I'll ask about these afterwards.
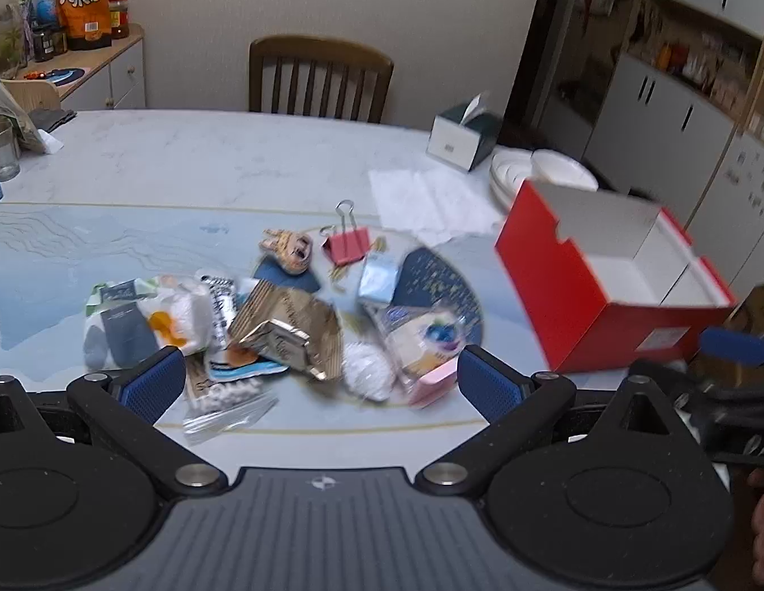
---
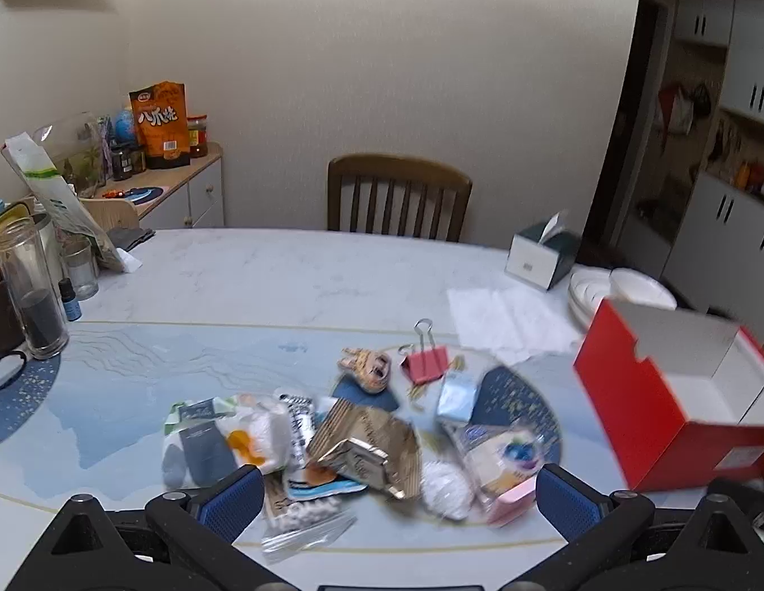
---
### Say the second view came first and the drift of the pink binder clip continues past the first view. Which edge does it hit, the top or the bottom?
the top

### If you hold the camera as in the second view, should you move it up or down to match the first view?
down

